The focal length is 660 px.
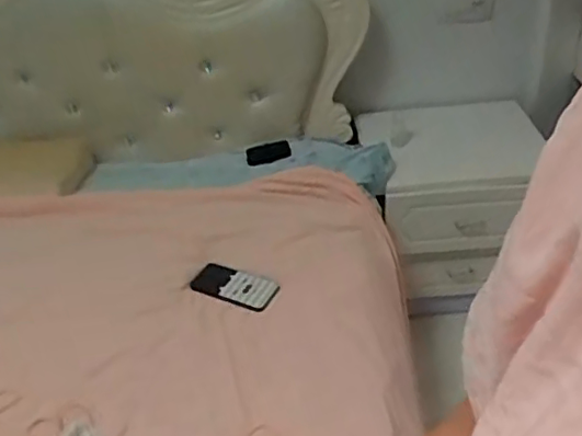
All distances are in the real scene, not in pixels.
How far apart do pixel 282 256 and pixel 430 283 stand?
0.559 metres

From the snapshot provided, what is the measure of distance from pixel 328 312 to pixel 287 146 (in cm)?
46.7

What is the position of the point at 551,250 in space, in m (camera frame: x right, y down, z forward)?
(0.096, 0.012, 0.237)

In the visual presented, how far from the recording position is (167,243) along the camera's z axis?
1197 mm

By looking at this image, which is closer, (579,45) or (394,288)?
(394,288)

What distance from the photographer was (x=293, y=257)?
3.905ft

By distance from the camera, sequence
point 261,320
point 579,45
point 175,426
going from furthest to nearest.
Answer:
1. point 579,45
2. point 261,320
3. point 175,426

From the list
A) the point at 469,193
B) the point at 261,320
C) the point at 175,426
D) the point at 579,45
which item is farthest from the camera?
the point at 579,45

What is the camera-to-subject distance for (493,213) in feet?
4.813

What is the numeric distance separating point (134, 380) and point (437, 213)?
0.748 metres

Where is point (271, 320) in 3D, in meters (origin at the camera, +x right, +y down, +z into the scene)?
(-0.033, 0.173, 1.105)

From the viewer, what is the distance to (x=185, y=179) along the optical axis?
1442mm

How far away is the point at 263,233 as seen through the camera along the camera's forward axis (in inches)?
48.14

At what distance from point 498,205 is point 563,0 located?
51.5 centimetres

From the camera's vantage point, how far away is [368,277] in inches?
45.16

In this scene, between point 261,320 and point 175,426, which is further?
point 261,320

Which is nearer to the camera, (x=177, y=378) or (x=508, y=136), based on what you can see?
(x=177, y=378)

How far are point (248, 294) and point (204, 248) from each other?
5.55 inches

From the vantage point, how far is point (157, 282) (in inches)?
44.88

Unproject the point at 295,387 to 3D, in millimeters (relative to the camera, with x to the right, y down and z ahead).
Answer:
(7, 260, 1002)

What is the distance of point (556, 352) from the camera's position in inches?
9.04

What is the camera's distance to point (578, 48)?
159.6cm

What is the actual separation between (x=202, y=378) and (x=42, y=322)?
0.276 metres
